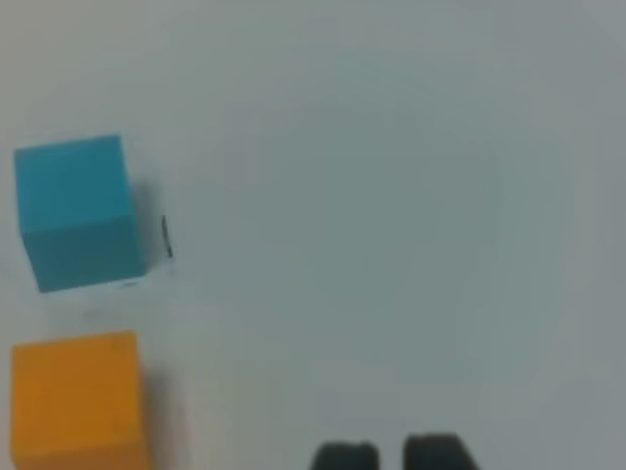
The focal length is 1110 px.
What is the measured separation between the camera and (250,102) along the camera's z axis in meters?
0.498

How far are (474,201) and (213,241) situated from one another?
110mm

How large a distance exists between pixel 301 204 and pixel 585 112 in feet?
0.455

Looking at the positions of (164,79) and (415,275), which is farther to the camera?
(164,79)

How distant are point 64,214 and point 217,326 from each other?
71mm

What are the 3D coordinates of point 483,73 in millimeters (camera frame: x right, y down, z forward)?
(79, -75, 511)

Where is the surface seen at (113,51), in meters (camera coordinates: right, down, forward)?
(-0.092, -0.085, 0.518)

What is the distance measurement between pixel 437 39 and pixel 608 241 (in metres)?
0.136

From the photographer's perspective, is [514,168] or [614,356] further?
[514,168]

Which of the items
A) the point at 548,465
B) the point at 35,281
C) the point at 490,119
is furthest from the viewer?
the point at 490,119

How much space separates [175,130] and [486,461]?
0.200 metres

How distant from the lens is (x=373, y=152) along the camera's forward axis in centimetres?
47.9

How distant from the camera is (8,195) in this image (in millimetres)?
463

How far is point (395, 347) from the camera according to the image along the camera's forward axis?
1.369 feet

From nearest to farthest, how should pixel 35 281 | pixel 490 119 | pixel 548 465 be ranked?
1. pixel 548 465
2. pixel 35 281
3. pixel 490 119

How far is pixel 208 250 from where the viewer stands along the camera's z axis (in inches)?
17.53

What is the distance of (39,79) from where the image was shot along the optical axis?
506 millimetres

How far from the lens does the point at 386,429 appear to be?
396 millimetres

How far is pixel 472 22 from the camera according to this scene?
0.533 m

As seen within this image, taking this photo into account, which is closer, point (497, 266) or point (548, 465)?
point (548, 465)

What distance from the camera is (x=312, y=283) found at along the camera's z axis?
17.14 inches

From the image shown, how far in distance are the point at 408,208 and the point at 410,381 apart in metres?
0.083

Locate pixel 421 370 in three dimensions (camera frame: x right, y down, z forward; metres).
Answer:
(0.040, 0.050, 0.411)
